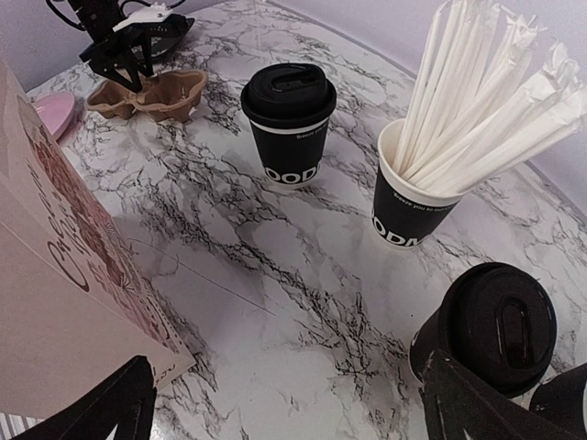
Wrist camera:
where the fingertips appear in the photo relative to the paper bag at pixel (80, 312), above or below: Below.
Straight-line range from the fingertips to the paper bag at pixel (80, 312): 8.9 centimetres.
